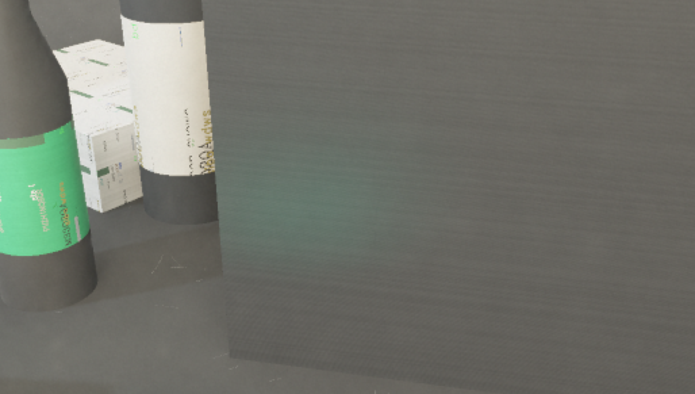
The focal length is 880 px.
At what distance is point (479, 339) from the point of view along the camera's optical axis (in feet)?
1.516

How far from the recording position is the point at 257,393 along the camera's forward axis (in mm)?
476

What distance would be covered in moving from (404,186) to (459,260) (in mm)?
48

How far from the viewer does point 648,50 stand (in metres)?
0.380

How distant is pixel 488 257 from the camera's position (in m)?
0.440

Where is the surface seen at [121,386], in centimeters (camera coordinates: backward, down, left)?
(-48.2, 10.3, 12.3)

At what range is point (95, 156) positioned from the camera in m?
0.650

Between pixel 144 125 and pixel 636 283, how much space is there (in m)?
0.361

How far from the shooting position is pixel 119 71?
78.1cm

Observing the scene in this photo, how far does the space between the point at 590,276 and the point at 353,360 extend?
0.453 feet

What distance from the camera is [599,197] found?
41.3 centimetres

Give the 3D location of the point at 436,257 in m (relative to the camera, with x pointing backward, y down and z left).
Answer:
(-0.447, 0.031, -0.045)

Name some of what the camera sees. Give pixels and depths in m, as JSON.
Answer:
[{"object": "bottle", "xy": [20, 129], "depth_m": 0.498}]

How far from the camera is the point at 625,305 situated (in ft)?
1.425
